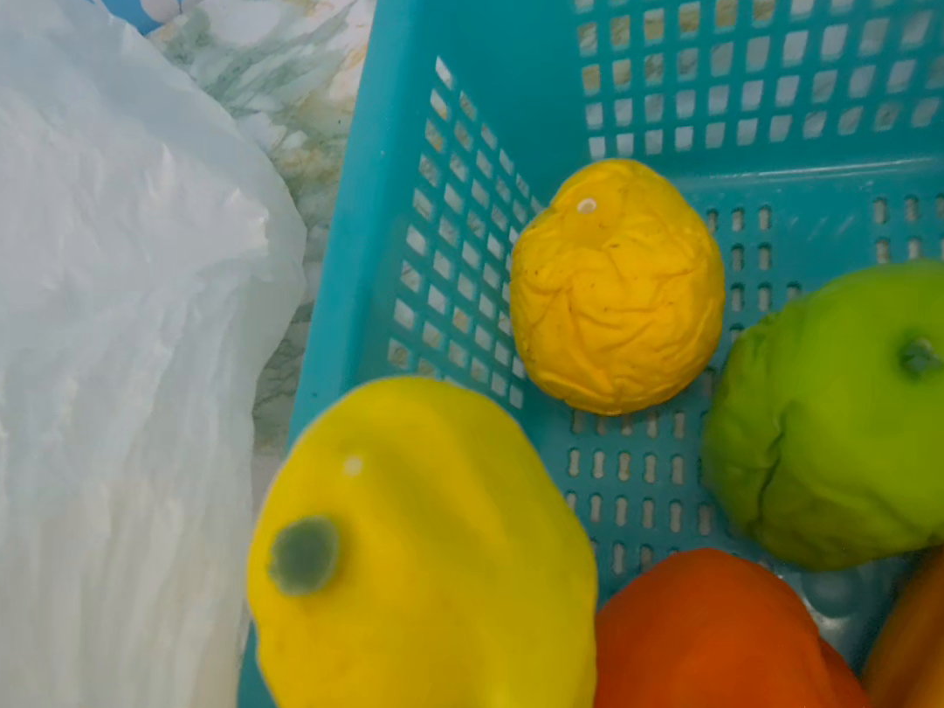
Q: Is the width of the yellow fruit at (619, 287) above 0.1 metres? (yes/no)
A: no
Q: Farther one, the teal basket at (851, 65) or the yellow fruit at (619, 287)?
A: The teal basket is further.
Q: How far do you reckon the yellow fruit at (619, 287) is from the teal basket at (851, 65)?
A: It comes to 11.1 centimetres.
